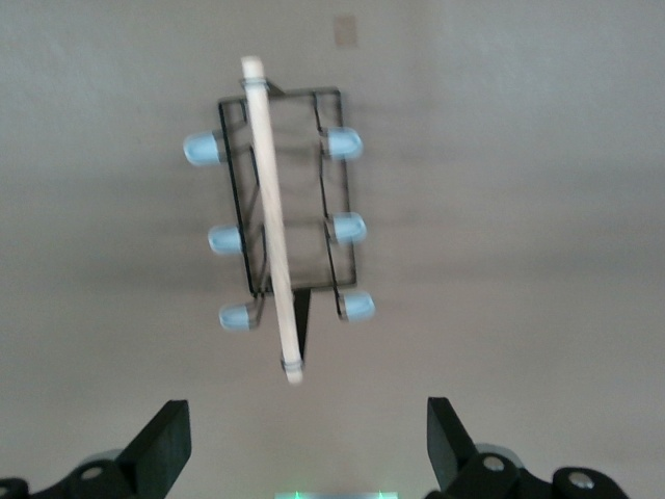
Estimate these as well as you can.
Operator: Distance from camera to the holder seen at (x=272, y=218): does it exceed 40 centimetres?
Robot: nope
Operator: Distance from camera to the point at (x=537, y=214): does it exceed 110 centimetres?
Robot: nope
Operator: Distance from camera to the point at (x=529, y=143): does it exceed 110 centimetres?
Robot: nope
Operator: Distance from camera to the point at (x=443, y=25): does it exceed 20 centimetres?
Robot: yep
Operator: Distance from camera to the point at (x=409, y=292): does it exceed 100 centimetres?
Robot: nope
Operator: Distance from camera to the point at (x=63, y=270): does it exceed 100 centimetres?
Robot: nope
